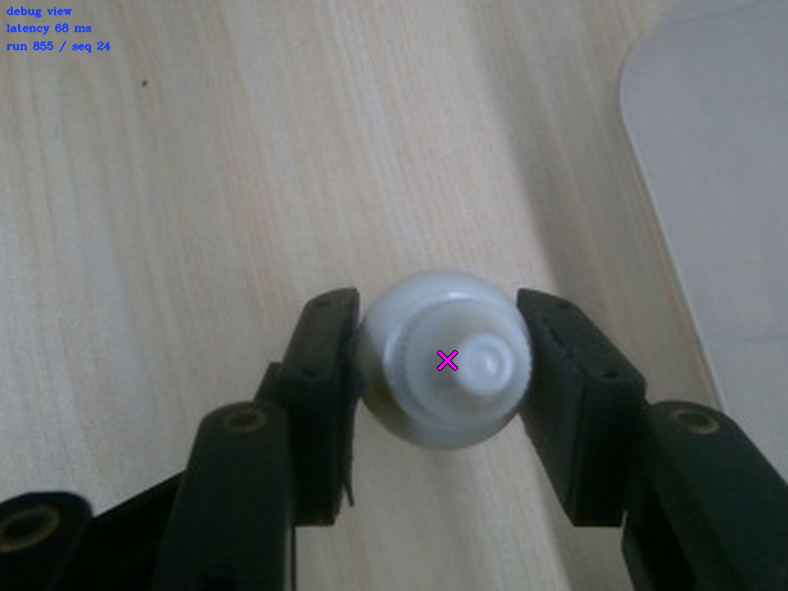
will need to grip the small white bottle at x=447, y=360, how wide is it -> Approximately 2.7 cm.
